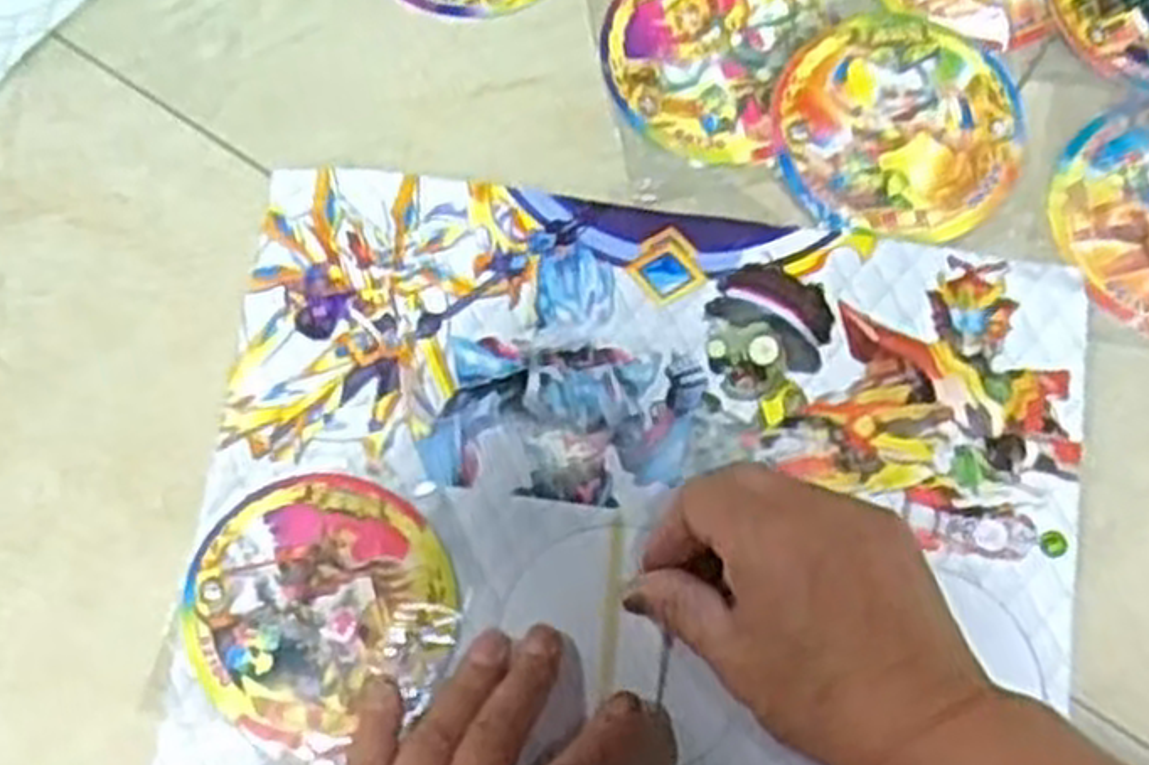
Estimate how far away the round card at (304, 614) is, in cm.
46.3
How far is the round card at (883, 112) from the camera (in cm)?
50.3
